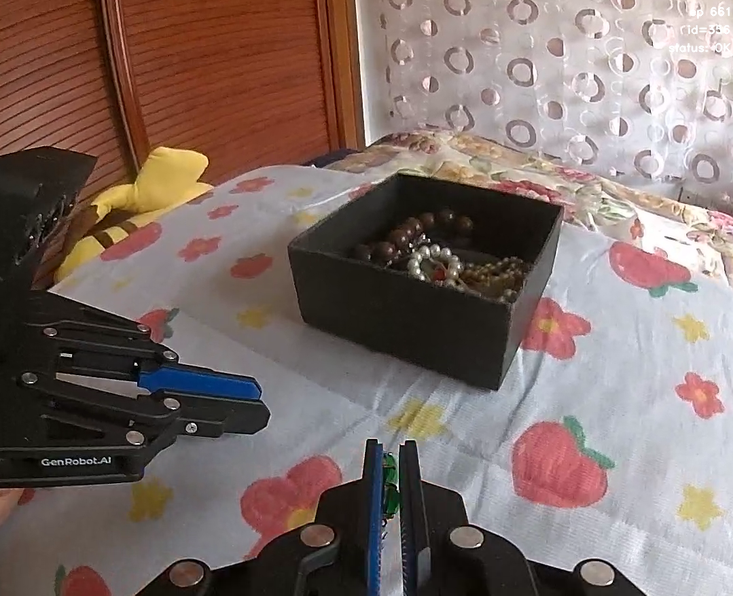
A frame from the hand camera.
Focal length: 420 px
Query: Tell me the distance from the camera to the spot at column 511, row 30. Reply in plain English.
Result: Close to 1.590 m.
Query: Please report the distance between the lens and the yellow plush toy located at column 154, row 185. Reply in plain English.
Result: 0.670 m from the camera.
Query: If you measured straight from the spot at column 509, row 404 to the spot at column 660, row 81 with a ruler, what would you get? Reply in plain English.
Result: Around 1.940 m.
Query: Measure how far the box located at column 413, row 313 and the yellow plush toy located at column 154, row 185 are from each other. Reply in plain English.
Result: ~0.656 m
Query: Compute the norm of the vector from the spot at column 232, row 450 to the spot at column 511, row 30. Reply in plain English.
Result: approx 2.075 m
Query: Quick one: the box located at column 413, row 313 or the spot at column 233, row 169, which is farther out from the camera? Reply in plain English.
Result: The spot at column 233, row 169 is more distant.
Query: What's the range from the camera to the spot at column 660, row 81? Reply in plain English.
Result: I'd estimate 1.316 m.
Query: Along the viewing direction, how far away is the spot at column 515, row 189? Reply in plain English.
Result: 1.079 m or so.
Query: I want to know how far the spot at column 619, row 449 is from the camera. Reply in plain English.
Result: Roughly 0.164 m.
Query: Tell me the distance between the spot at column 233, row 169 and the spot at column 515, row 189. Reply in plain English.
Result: approx 0.764 m
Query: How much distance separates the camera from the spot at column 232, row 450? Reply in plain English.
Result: It's roughly 0.188 m from the lens.
